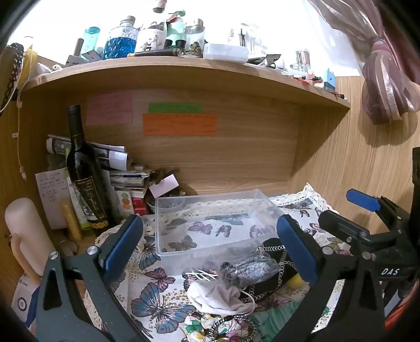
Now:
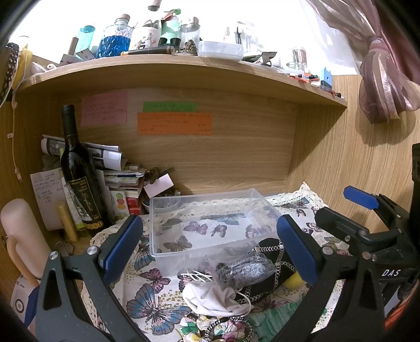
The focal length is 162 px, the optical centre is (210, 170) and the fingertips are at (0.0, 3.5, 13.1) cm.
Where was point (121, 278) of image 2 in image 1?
[126, 277]
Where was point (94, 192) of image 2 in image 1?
[99, 191]
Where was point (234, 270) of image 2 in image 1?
[238, 269]
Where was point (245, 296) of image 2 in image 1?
[249, 295]
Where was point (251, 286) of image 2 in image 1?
[255, 285]
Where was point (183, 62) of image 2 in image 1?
[189, 64]
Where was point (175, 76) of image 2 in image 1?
[180, 77]
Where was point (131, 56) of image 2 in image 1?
[137, 57]
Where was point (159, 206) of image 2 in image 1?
[164, 206]
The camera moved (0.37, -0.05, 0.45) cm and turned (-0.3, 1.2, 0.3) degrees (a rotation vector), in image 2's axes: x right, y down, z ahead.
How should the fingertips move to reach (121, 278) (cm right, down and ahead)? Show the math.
Match in image 1: (126, 277)
Lens distortion: too large to triangulate
Estimated depth ~ 19.6 cm
Right of the camera ~ -14.8 cm
Down from the camera ~ 18.2 cm
Offset = (right, down, depth) - fingertips = (-14.8, 18.2, 19.6) - (0.0, 3.5, 13.1) = (-14.8, 14.7, 6.5) cm
Would the fingertips close on that exact spot? no
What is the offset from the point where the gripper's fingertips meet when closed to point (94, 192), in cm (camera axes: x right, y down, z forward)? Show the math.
Match in image 1: (99, 191)
Lens distortion: too large to triangulate
Estimated depth ~ 24.8 cm
Right of the camera ~ -22.1 cm
Down from the camera ~ 4.1 cm
Offset = (right, down, depth) - fingertips = (-22.1, 4.1, 24.8) - (0.0, 3.5, 13.1) = (-22.1, 0.6, 11.7) cm
Would the fingertips close on that exact spot? no
